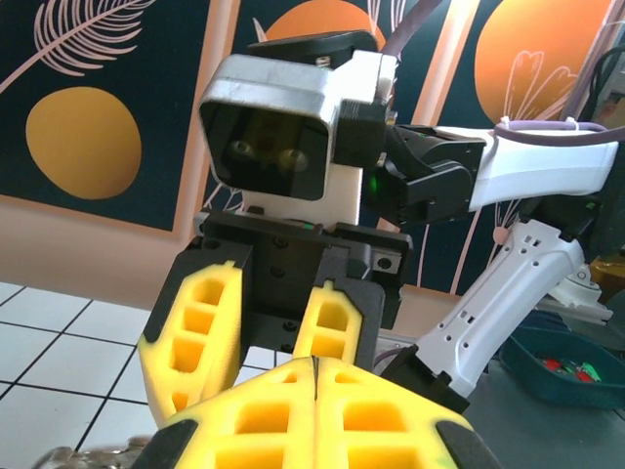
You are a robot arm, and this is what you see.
1. Tell me the distance between the camera and the spot at (27, 318). In inches, please. Round it.
about 21 inches
2. Note to self: check how much farther the spot at (572, 299) is from the camera than the spot at (284, 417). In inches, please. Round it.
about 43 inches
3. Let me check the distance from the spot at (464, 260) to the spot at (426, 276). In inches, please. Round it.
about 3 inches
4. From where this photo was taken, how far away is the spot at (218, 367)? In inches, please. Round it.
about 5 inches
5. From the camera's point of view, how much farther is the spot at (426, 276) than the spot at (512, 240)? In inches, please. Round it.
about 13 inches
